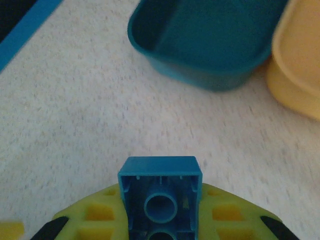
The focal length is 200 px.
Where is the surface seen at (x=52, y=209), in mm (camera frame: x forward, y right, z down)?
(252, -141, 114)

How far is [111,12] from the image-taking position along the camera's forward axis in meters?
0.343

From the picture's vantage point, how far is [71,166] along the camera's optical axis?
266mm

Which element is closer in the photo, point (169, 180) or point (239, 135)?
point (169, 180)

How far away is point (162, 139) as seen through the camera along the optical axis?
0.247 meters

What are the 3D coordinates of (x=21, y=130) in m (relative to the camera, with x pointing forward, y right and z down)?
(0.306, -0.220, 0.014)

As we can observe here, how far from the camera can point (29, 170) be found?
11.00 inches

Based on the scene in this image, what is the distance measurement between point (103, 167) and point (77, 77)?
0.154 m

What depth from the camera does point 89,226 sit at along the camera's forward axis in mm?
57

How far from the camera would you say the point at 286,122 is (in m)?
0.219

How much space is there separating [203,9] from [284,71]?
182 mm

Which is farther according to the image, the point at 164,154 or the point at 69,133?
the point at 69,133

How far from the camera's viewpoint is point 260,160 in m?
0.213

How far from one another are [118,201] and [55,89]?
0.301 metres

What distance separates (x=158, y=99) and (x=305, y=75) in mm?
177

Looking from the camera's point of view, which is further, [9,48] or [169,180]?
[9,48]

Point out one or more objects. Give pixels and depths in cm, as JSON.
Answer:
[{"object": "light blue brick", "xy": [160, 192], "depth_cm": 6.9}]

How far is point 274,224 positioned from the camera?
0.058 m
